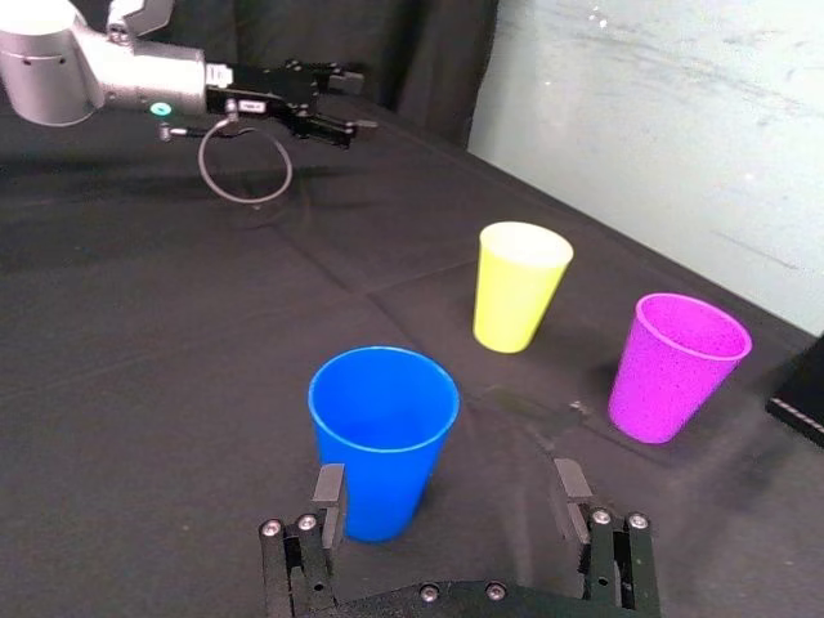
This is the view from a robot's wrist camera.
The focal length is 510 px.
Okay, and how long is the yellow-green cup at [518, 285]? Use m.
0.096 metres
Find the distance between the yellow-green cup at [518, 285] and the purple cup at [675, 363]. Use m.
0.106 metres
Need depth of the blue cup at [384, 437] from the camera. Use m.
0.273 metres
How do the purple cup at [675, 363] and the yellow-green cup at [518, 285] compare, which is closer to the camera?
the purple cup
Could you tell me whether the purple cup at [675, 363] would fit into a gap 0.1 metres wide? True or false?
true
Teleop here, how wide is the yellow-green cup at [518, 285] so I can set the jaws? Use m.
0.056 metres
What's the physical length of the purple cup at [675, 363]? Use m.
0.094 metres
